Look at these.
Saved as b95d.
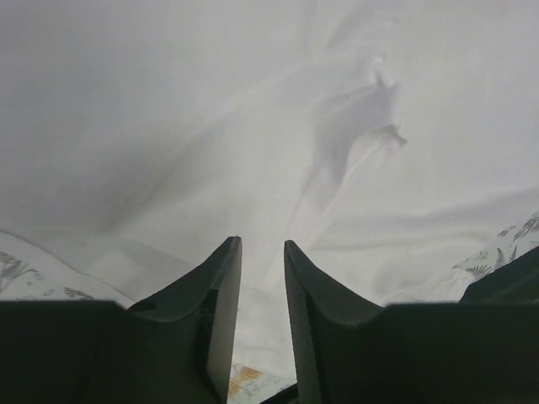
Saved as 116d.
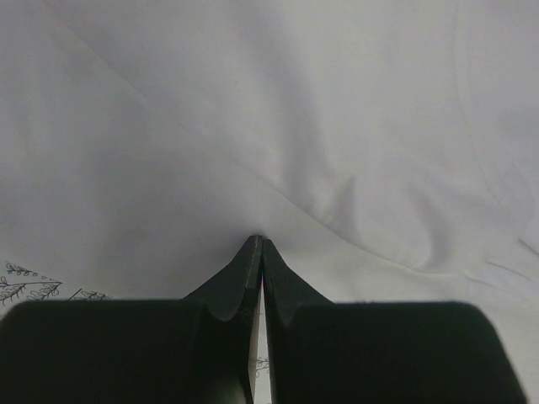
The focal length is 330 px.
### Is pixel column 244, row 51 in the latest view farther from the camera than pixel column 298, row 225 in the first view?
no

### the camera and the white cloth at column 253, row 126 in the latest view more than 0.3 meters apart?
no

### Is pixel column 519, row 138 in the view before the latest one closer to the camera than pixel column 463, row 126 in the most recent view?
no

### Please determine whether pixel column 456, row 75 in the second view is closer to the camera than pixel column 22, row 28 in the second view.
no

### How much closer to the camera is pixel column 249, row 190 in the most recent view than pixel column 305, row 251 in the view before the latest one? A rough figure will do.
0.10 meters

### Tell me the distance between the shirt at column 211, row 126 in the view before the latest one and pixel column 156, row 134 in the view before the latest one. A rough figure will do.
0.03 meters

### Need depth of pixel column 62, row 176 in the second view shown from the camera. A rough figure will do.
0.13 meters

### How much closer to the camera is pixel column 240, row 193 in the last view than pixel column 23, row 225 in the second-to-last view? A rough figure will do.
0.03 meters

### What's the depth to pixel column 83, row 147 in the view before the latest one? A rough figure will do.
0.16 meters

